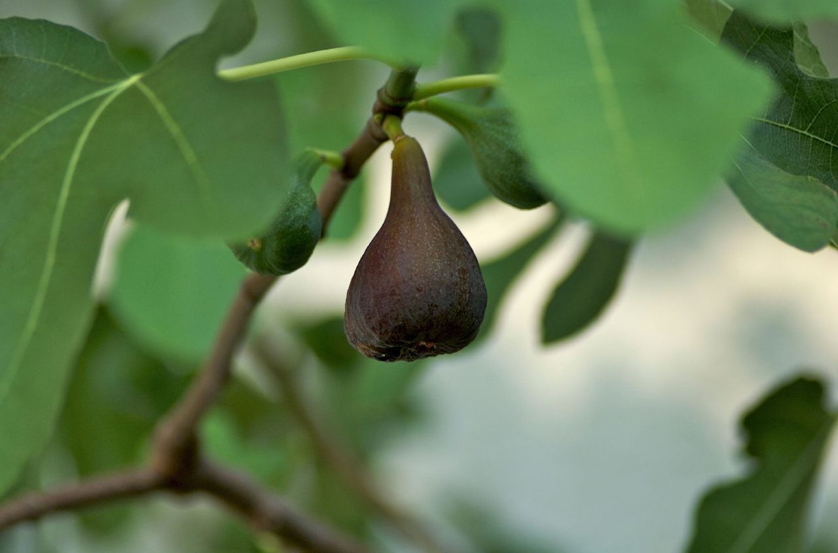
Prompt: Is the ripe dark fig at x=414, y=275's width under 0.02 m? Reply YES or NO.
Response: NO

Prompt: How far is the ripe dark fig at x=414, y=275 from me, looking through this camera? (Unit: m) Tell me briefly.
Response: Somewhere near 0.389 m.

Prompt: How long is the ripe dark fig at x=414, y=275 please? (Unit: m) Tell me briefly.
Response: I'd guess 0.063 m.

